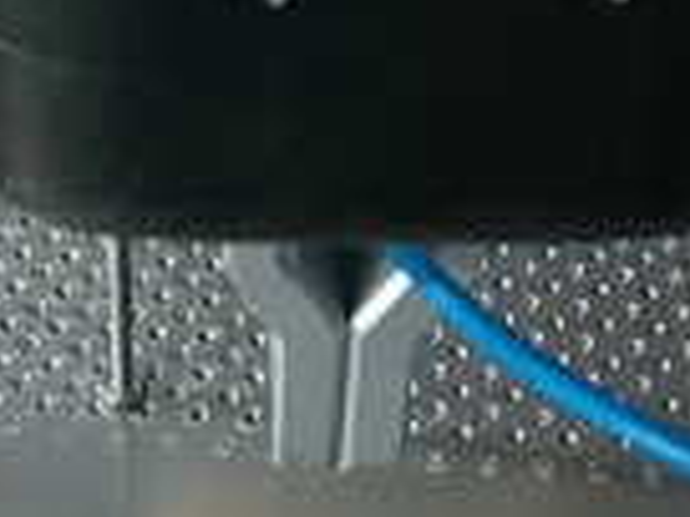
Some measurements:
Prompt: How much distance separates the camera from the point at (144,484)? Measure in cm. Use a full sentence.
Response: The point at (144,484) lies at roughly 55.9 centimeters from the camera.

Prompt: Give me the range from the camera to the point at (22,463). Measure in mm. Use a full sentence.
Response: Seen from the camera, the point at (22,463) lies at a depth of 559 millimeters.

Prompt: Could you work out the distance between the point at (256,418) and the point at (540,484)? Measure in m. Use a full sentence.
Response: The Euclidean distance from the point at (256,418) to the point at (540,484) measures 0.109 meters.

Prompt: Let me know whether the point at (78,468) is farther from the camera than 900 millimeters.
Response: No

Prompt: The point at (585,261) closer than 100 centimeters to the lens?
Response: Yes

